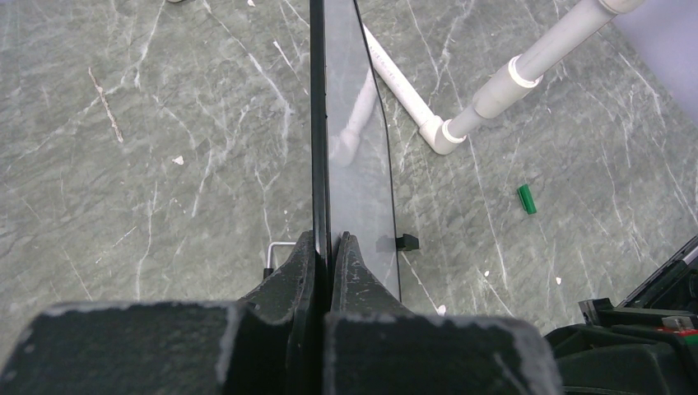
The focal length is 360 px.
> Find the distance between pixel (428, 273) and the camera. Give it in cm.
43.4 centimeters
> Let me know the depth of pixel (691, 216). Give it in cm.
55.5 centimeters
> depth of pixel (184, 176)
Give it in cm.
40.6 centimeters
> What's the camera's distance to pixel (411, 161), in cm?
47.4 centimeters
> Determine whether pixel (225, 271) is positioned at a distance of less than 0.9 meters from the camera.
yep
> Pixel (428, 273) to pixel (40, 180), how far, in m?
0.443 meters
